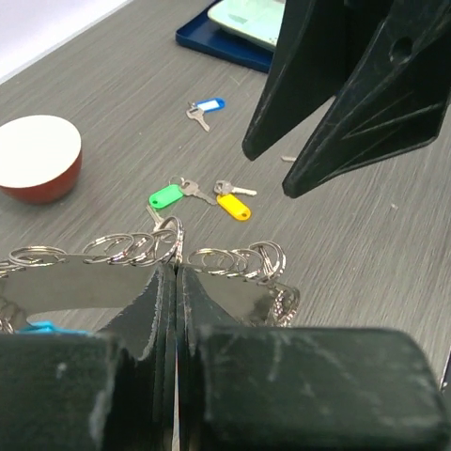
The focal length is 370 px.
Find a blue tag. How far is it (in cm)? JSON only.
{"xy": [214, 103], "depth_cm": 55.6}
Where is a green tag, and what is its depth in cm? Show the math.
Location: (166, 196)
Endpoints: (150, 205), (180, 189)
Size in pixels = sqrt((180 - 150)^2 + (205 - 189)^2) = 34 px
True size ≈ 4.4 cm
Depth = focal length * true size / size in pixels = 370 * 4.4 / 34 = 47.9 cm
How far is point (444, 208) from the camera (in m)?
0.44
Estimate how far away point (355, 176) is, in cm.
47.3
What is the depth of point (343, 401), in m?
0.03
